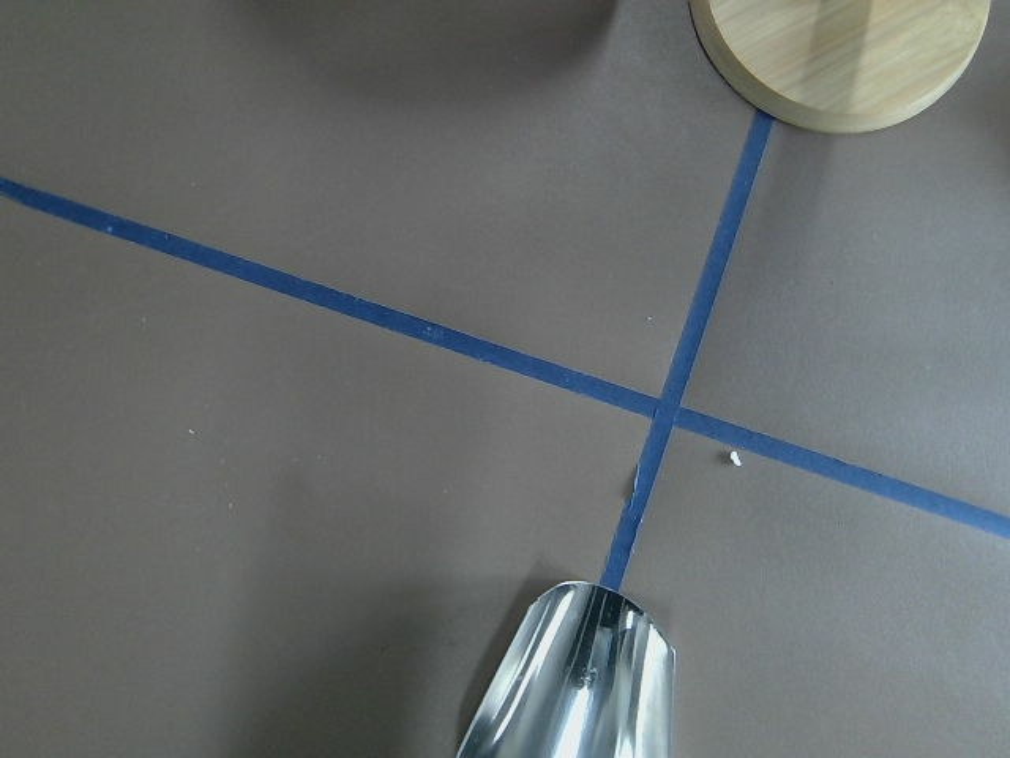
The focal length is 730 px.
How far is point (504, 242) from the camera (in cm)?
36.3
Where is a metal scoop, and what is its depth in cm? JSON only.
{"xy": [579, 687], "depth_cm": 33.0}
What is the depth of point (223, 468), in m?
0.353
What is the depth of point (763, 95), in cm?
36.2
